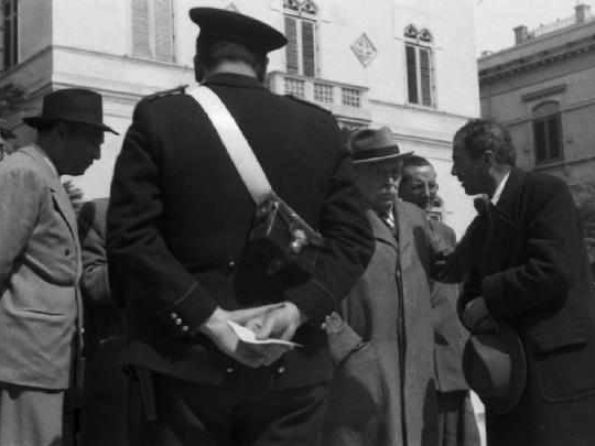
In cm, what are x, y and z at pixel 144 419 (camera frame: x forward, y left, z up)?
(273, 44, -56)

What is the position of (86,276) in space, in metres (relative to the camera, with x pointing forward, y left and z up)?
(4.34, 0.97, -0.25)

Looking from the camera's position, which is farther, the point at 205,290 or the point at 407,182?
the point at 407,182

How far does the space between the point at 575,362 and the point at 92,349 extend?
230cm

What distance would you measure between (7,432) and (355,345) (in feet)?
4.74

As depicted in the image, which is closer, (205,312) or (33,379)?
(205,312)

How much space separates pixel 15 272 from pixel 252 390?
149 cm

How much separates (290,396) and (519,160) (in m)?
35.8

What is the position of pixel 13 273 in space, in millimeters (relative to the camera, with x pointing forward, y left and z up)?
(3739, 1117, -200)

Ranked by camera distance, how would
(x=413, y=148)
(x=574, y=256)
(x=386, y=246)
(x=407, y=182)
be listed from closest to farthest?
(x=574, y=256), (x=386, y=246), (x=407, y=182), (x=413, y=148)

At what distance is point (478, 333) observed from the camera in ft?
12.3

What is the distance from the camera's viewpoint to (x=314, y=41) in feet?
78.8

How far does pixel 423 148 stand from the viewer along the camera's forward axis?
2574 cm

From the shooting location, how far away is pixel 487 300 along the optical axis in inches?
143

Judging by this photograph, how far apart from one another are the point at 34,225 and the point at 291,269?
1428 millimetres

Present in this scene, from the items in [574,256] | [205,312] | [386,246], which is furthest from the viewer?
[386,246]

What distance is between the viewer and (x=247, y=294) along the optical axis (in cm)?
272

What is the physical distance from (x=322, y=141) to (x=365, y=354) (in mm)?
1422

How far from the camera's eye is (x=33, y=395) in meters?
3.69

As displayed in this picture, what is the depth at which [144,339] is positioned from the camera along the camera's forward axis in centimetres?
269

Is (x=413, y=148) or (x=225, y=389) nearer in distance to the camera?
(x=225, y=389)

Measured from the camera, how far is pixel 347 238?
2.91m

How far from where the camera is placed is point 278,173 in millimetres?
2798
